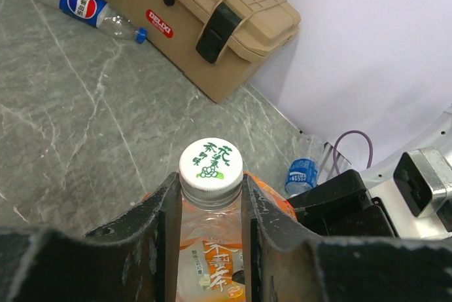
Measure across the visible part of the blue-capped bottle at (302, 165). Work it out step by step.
Physical span ≈ 5.8 cm
Endpoints: (292, 163), (318, 169)
Apparent span = √((318 - 292)² + (169 - 163)²) = 27 px
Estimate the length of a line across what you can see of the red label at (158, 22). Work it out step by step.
Physical span ≈ 7.7 cm
Endpoints: (146, 12), (172, 35)
Apparent span = √((172 - 146)² + (35 - 12)²) = 35 px
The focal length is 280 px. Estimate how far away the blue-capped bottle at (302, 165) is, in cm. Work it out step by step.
Depth = focal length × physical span / apparent span = 280 × 5.8 / 27 = 60.1 cm
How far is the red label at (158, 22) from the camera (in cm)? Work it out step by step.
Depth = focal length × physical span / apparent span = 280 × 7.7 / 35 = 61.6 cm
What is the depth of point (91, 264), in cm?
4.8
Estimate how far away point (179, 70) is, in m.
0.662
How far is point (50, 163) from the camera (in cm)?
40.5
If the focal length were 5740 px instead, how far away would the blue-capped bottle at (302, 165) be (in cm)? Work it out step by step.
Depth = focal length × physical span / apparent span = 5740 × 5.8 / 27 = 1233.0 cm
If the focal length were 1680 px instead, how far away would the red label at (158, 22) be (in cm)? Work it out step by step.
Depth = focal length × physical span / apparent span = 1680 × 7.7 / 35 = 369.6 cm
